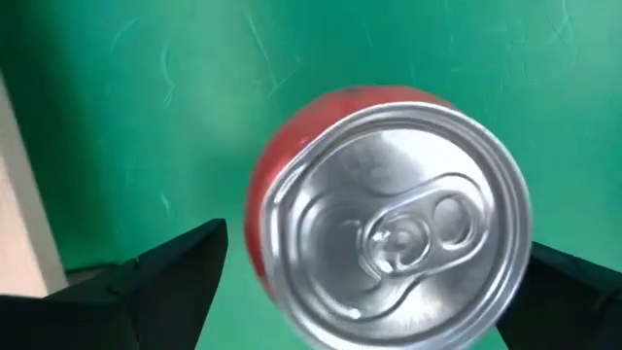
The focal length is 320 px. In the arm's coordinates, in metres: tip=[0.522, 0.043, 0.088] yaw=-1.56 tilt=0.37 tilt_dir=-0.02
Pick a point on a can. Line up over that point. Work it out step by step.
Can: at (387, 219)
Where the gripper would land: (343, 233)
Gap right in the image ~ 0.007 m
Gap up in the image ~ 0.009 m
Image right, in the arm's axes = (cos(yaw), sin(yaw)) = (cos(-1.56), sin(-1.56)) = (0.011, -1.000)
Image up, in the arm's axes = (-sin(yaw), cos(yaw)) = (1.000, 0.011)
Move = gap right * image right + gap up * image up = 0.007 * (0.011, -1.000) + 0.009 * (1.000, 0.011) = (0.009, -0.007) m
Goal = tip + move = (0.522, 0.043) + (0.009, -0.007) = (0.531, 0.036) m
Distance to move = sqrt(0.009**2 + (-0.007)**2) = 0.011 m
Lined up before moving (within 0.02 m)? 0.011 < 0.02, so yes
